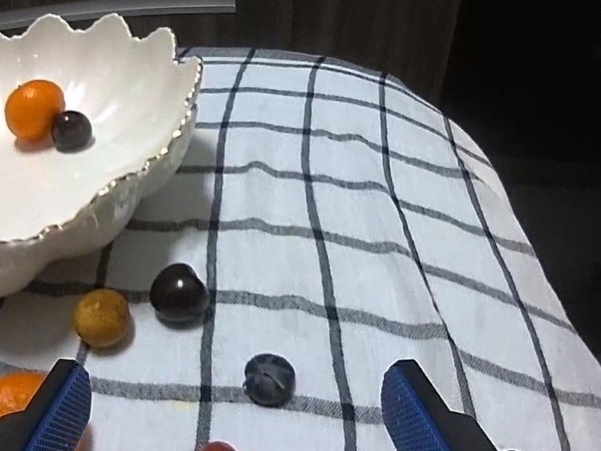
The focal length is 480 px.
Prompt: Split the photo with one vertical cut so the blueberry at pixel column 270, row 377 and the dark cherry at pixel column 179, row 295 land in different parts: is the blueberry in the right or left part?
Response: right

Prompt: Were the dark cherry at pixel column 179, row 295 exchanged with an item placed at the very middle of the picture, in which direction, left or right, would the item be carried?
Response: left

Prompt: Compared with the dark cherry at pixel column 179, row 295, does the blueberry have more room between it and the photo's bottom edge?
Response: no

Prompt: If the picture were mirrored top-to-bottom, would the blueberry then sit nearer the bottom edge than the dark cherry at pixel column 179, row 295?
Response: no

